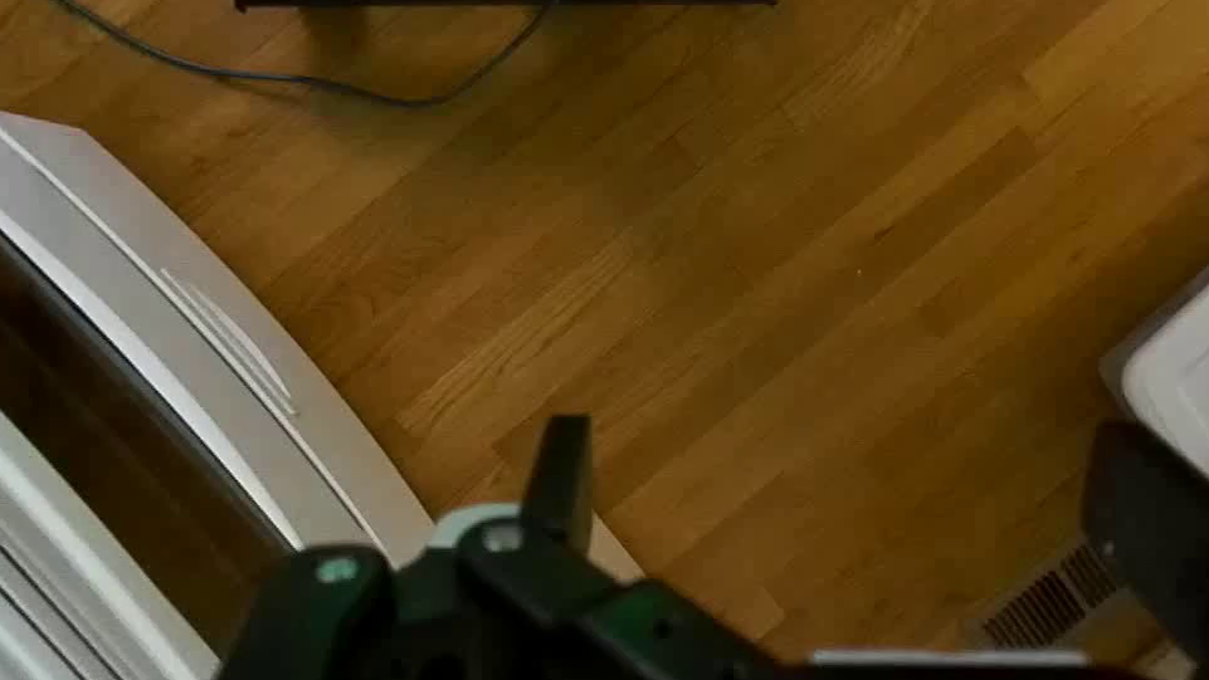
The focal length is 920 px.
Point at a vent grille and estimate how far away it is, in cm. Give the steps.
Position in the image: (1047, 608)
Edges: (1030, 582), (1070, 634)
Apparent size = √((1070 − 1030)² + (634 − 582)²) = 66 px
Physical size ≈ 9.6 cm
Depth = focal length × physical size ÷ apparent size = 920 × 9.6 ÷ 66 = 133.8 cm
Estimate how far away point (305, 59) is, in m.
1.105
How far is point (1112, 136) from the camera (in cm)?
121.4
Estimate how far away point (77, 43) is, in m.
1.077
